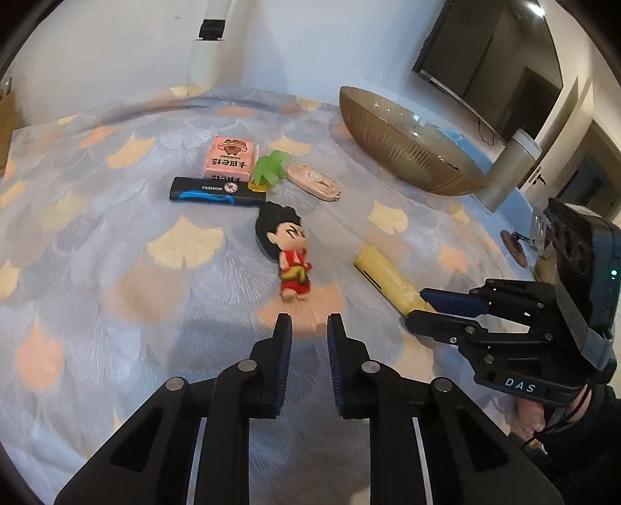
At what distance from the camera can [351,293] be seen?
164 mm

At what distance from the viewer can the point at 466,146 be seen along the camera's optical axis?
49.9cm

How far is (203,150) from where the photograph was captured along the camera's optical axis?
0.198m

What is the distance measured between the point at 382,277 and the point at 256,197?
11.5 centimetres

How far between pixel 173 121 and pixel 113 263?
183 millimetres

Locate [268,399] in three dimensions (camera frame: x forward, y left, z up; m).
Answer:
(0.066, 0.013, -0.045)

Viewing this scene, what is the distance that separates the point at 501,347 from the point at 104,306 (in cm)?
23.2

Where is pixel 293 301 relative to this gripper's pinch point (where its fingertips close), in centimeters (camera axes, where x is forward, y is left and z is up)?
(1.7, 0.9, 0.9)

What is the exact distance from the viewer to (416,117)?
35.7cm

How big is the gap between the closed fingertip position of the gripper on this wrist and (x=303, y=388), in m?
0.038

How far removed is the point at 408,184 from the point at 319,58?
0.923ft

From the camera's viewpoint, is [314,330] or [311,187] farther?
[311,187]

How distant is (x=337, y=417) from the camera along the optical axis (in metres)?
0.110

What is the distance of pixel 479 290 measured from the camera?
15.6 cm

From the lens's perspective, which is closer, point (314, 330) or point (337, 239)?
point (314, 330)

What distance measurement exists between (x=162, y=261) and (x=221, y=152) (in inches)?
4.32

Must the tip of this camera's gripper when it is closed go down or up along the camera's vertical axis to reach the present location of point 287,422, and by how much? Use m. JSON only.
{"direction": "down", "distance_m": 0.049}

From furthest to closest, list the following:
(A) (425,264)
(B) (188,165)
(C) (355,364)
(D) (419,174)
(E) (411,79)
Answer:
1. (E) (411,79)
2. (D) (419,174)
3. (A) (425,264)
4. (B) (188,165)
5. (C) (355,364)

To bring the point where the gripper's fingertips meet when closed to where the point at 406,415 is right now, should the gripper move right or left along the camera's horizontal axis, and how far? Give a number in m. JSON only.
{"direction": "right", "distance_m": 0.028}

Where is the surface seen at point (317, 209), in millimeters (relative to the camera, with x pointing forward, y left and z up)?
(207, -9, 44)

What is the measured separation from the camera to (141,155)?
6.90 inches

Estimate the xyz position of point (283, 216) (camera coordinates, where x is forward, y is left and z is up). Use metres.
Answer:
(0.153, 0.016, 0.028)

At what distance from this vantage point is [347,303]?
158mm

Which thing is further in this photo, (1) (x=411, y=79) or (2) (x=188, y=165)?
(1) (x=411, y=79)

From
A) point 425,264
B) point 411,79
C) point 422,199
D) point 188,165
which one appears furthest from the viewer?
point 411,79

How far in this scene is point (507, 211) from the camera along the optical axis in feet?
1.443

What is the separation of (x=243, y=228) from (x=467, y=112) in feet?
2.588
